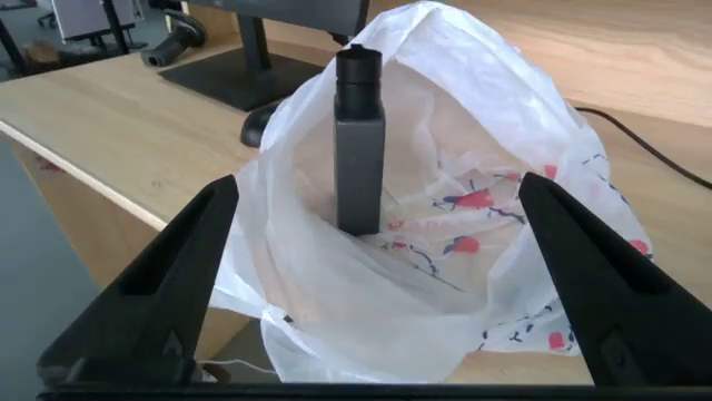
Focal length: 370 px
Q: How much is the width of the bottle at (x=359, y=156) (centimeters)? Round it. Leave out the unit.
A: 3
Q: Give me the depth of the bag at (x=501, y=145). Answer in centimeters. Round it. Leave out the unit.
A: 33
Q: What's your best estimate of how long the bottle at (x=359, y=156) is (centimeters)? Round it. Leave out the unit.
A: 13
